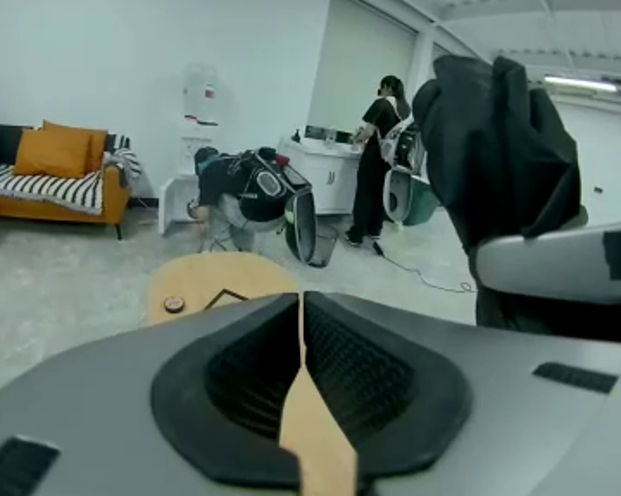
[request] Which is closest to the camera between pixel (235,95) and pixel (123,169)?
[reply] pixel (123,169)
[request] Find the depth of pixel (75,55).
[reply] 1.12m
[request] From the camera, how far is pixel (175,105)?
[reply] 1.70m
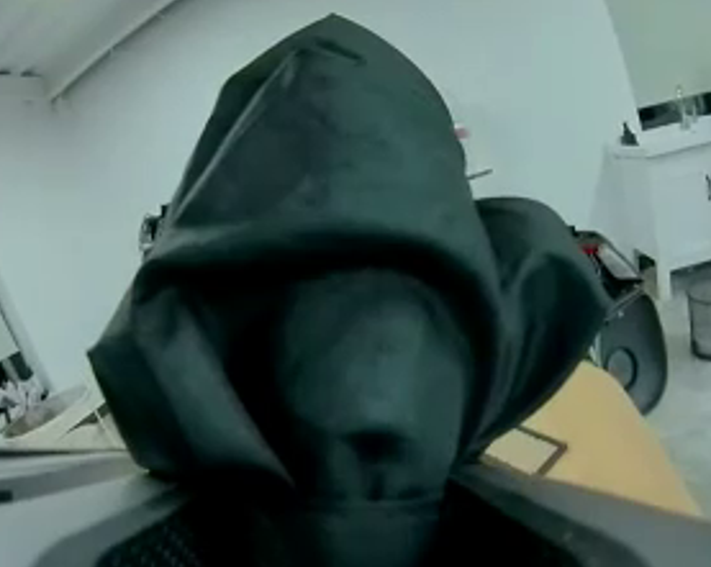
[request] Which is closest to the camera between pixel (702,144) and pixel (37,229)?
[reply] pixel (702,144)
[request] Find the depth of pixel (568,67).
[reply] 1.82m
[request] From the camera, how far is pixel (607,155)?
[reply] 1.91m
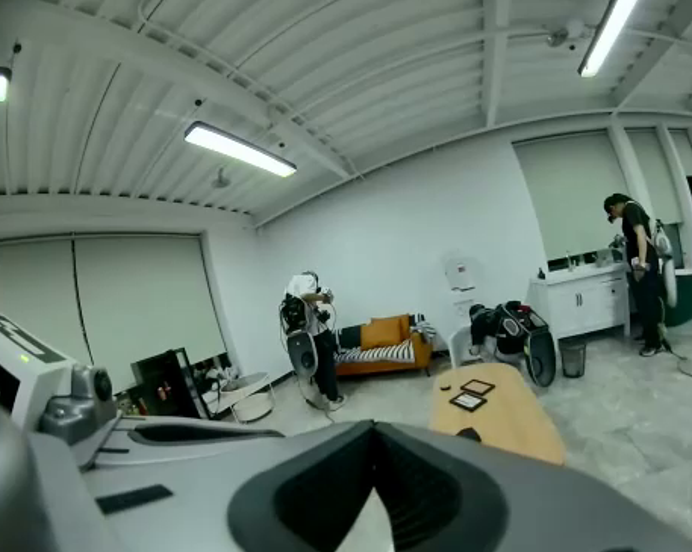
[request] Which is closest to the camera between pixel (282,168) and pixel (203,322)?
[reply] pixel (282,168)
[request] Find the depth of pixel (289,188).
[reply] 3.30m
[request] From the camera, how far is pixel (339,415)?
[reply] 1.88m
